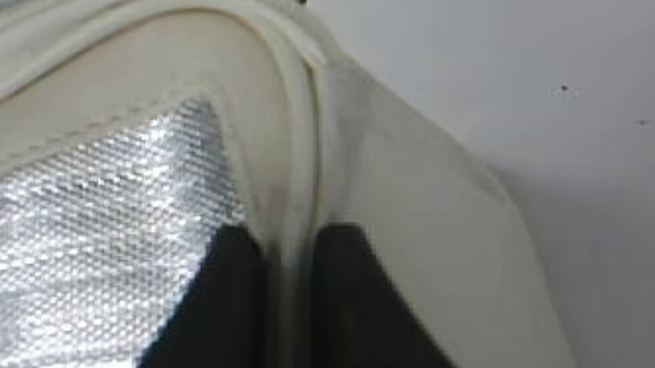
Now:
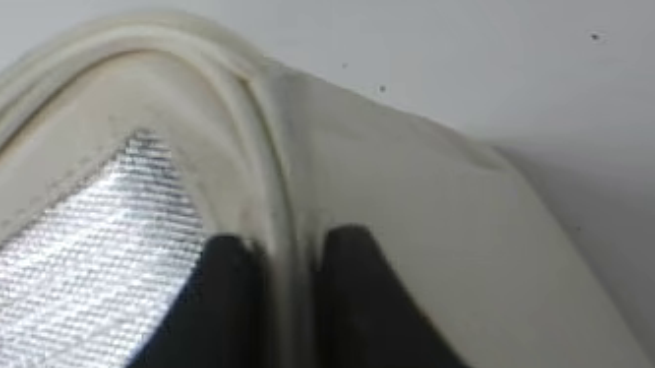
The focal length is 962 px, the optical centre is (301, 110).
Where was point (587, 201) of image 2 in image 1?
[571, 249]
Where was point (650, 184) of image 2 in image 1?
[636, 244]
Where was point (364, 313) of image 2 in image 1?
on the gripper
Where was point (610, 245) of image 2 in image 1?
[587, 296]
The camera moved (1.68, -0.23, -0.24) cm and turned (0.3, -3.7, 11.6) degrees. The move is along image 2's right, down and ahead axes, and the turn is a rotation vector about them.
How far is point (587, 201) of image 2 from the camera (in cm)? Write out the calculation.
In image 1: (571, 249)
Lens distortion: small
Corrected for the turn = (571, 249) rotated by (-0.3, 3.7, -11.6) degrees = (663, 192)
Disparity in x = 663 - 587 = 76 px
Pixels from centre = 663 - 301 = 362 px
Depth = (focal length * move right - pixels from centre * move ahead) / disparity = (962 * 1.68 - 362 * (-0.24)) / 76 = (1616.16 - (-86.88)) / 76 = 1703.04 / 76 = 22.4 cm
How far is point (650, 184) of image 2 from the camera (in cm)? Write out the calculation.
In image 1: (636, 244)
Lens distortion: small
Corrected for the turn = (636, 244) rotated by (-0.3, 3.7, -11.6) degrees = (729, 174)
Disparity in x = 729 - 650 = 79 px
Pixels from centre = 729 - 301 = 428 px
Depth = (focal length * move right - pixels from centre * move ahead) / disparity = (962 * 1.68 - 428 * (-0.24)) / 79 = (1616.16 - (-102.72)) / 79 = 1718.88 / 79 = 21.8 cm
